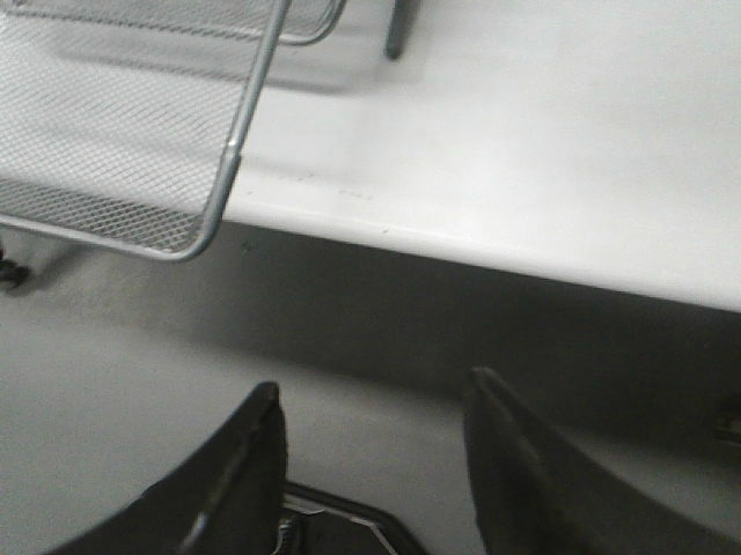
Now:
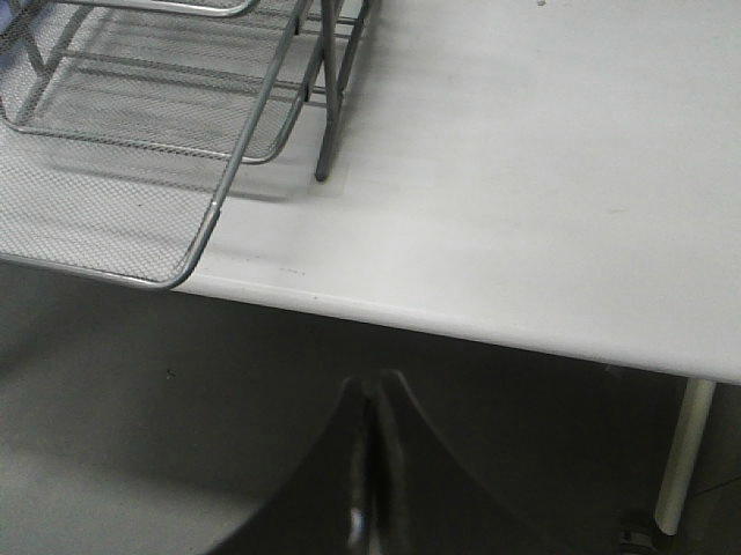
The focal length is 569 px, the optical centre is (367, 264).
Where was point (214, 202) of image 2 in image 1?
[233, 141]
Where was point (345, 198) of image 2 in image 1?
[425, 85]
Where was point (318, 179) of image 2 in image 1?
[390, 57]
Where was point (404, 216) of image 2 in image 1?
[508, 109]
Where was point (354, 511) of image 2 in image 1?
on the gripper
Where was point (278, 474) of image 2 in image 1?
[359, 350]
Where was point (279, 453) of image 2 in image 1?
[359, 330]
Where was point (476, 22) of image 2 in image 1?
out of view
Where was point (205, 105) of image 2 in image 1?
out of view
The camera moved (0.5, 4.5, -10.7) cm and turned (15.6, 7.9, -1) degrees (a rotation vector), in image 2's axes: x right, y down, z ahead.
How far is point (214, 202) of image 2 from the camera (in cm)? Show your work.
In image 1: (233, 141)
Lens distortion: small
Corrected for the turn = (233, 141) rotated by (-15.6, -7.9, 1) degrees = (151, 293)
Disparity in y = 293 - 202 = 91 px
Pixels from centre = 293 - 264 = 29 px
Depth = (focal length * move down - pixels from centre * move ahead) / disparity = (569 * 4.5 - 29 * (-10.7)) / 91 = (2560.5 - (-310.3)) / 91 = 2870.8 / 91 = 31.5 cm
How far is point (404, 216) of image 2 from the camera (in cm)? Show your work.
In image 1: (508, 109)
Lens distortion: small
Corrected for the turn = (508, 109) rotated by (-15.6, -7.9, 1) degrees = (424, 271)
Disparity in y = 271 - 216 = 55 px
Pixels from centre = 271 - 264 = 7 px
Depth = (focal length * move down - pixels from centre * move ahead) / disparity = (569 * 4.5 - 7 * (-10.7)) / 55 = (2560.5 - (-74.9)) / 55 = 2635.4 / 55 = 47.9 cm
